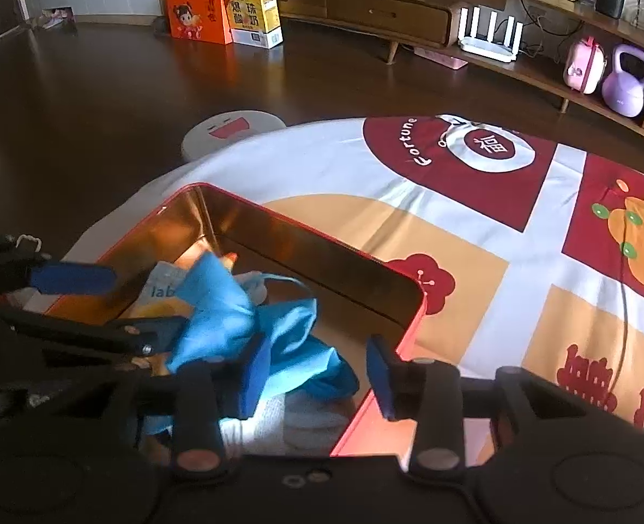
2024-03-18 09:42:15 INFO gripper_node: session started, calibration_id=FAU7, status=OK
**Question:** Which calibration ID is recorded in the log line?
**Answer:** The recorded calibration ID is FAU7.

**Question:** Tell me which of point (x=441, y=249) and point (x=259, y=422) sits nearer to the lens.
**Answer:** point (x=259, y=422)

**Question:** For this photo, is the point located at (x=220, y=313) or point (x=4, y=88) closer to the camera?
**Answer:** the point located at (x=220, y=313)

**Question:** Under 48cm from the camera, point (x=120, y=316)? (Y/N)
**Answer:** Y

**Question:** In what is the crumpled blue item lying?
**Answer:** In a red-rimmed, copper-coloured tray.

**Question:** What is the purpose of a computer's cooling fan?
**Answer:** A cooling fan moves air across the components to carry heat away and prevent overheating.

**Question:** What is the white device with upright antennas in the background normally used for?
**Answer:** Providing a wireless network connection.

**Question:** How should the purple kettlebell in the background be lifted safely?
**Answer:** Grip its handle firmly and lift it with a straight back and bent knees.

